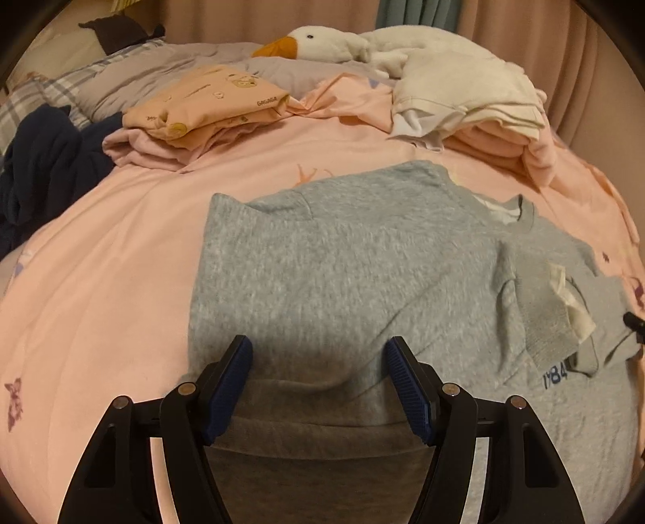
how far is it point (376, 106) to the heather-grey sweatshirt @ (343, 274)
Reply in plain English. Answer: The Euclidean distance from point (376, 106) to the heather-grey sweatshirt @ (343, 274) measures 30.1 cm.
Now determine: point (376, 106) or the heather-grey sweatshirt @ (343, 274), which is farther from the camera? Reply in plain English. Answer: Of point (376, 106) and the heather-grey sweatshirt @ (343, 274), the more remote from the camera is point (376, 106).
camera to point (292, 392) distance pls
Reply in plain English. Answer: From where the picture was taken, point (292, 392) is about 10.5 cm away.
What's the camera's distance to point (450, 271)? Reply in plain English. Answer: From the lens, point (450, 271) is about 15.5 cm away.
Between point (292, 392) and point (253, 268), what's the distance? Reply in plain English. Answer: A string stretched from point (292, 392) to point (253, 268) would measure 7.2 cm.
From the camera's point of view, is point (279, 396) or point (275, 136) farther away? Reply in plain English. Answer: Comparing point (279, 396) and point (275, 136), the more distant object is point (275, 136).
Let me know the depth of point (253, 268). Reply in plain English. Answer: Seen from the camera, point (253, 268) lies at a depth of 13.8 cm.
So how far away from us is point (480, 228) in this picture? Reply in plain English. Answer: Point (480, 228) appears at a camera distance of 18.4 cm.
